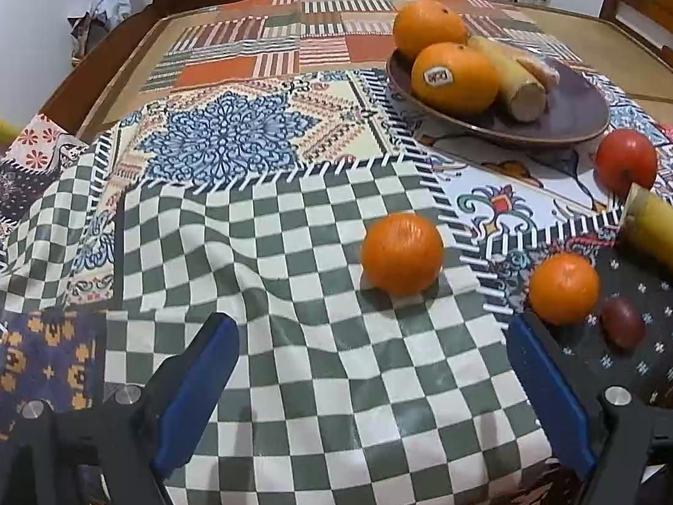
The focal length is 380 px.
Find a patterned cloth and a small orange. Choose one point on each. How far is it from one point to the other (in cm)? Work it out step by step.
Patterned cloth: at (371, 464), depth ≈ 11.8 cm
Small orange: at (402, 253), depth ≈ 15.7 cm
Gap across the image ≈ 7.7 cm
Depth gap = 15.7 - 11.8 = 3.9 cm
Distance = sqrt(gap across the image^2 + depth gap^2) = sqrt(7.7^2 + 3.9^2) = 8.6 cm
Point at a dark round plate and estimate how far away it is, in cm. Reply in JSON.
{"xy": [576, 117], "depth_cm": 27.6}
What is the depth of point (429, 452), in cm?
12.2
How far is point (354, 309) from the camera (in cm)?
16.9
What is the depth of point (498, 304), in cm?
17.2
